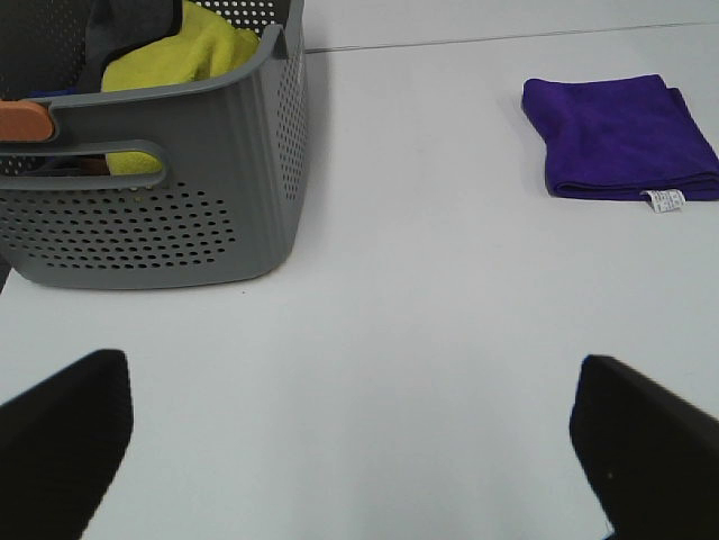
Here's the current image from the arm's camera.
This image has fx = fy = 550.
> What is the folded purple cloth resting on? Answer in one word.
Table
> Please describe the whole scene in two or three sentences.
A grey plastic basket with small holes in its sides stands on a white surface and holds yellow and dark fabric items. A folded purple cloth with a white tag lies by itself to the right. Two dark gripper fingers reach in from the lower left and lower right.
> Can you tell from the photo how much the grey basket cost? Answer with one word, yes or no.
No
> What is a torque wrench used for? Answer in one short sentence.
It tightens bolts or nuts to a specific torque.
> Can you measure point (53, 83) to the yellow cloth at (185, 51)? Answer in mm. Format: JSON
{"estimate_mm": 153}
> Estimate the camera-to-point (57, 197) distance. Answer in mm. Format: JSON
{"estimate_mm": 341}
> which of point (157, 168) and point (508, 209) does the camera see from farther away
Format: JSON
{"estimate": "point (508, 209)"}
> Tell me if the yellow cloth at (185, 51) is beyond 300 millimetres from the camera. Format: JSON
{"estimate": true}
